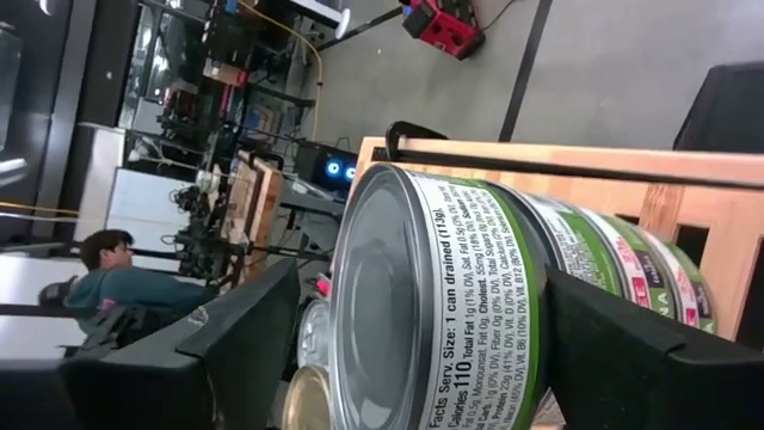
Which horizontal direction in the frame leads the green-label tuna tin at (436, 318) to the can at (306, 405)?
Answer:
Left
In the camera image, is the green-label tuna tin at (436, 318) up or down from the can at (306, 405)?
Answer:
Up
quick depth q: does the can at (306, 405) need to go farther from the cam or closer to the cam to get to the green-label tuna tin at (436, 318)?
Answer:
Closer
